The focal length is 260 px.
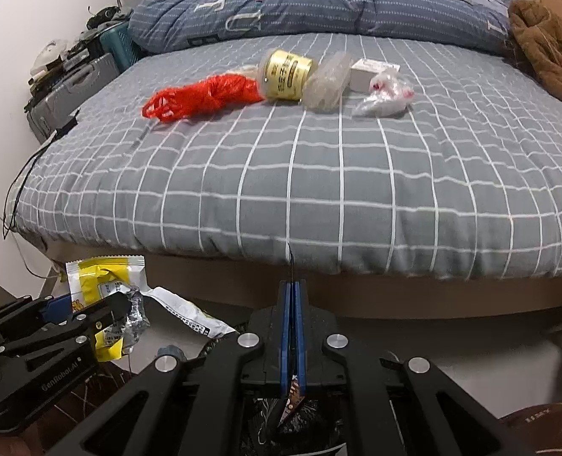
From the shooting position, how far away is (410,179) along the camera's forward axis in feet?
0.746

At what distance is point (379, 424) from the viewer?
44 mm

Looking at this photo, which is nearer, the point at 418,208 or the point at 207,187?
the point at 418,208

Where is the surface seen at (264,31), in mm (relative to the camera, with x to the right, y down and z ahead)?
(-70, -718, 761)

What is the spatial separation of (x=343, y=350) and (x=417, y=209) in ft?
0.616

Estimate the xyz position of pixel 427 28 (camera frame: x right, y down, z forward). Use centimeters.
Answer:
(48.9, -68.5, 58.9)

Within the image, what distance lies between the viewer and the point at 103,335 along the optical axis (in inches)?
5.61

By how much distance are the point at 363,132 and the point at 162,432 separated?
30.8 centimetres

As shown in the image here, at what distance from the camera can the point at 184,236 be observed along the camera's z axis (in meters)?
0.269

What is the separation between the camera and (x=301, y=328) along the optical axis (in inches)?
3.47

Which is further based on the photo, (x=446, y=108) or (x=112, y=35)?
(x=112, y=35)

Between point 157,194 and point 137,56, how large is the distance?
118.4cm

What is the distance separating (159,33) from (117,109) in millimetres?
664

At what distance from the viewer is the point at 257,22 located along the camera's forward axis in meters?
0.731

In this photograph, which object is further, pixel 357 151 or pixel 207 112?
pixel 207 112

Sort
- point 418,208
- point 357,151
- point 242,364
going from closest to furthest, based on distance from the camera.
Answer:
1. point 242,364
2. point 418,208
3. point 357,151

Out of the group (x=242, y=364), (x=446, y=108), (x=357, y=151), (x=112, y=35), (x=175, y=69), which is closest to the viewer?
(x=242, y=364)

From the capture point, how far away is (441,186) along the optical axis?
0.722 feet

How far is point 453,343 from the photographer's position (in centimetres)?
53.8

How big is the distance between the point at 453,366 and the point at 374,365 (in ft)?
2.262

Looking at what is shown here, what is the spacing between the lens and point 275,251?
0.251 meters

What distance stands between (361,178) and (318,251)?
8.0cm

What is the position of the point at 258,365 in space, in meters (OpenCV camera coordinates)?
(-0.007, 0.042, 0.071)
